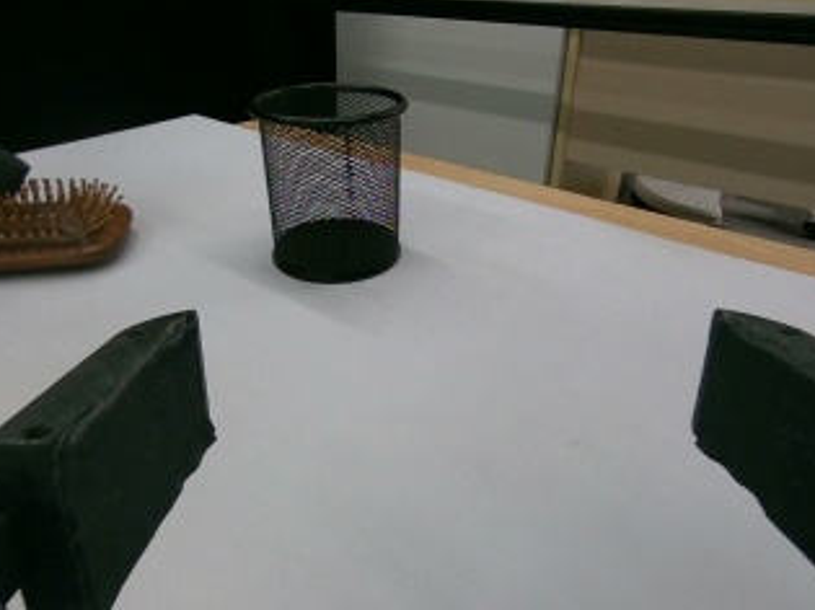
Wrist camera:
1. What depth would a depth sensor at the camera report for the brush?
34.9 cm
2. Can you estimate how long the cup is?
12.7 cm
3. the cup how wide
7.6 cm
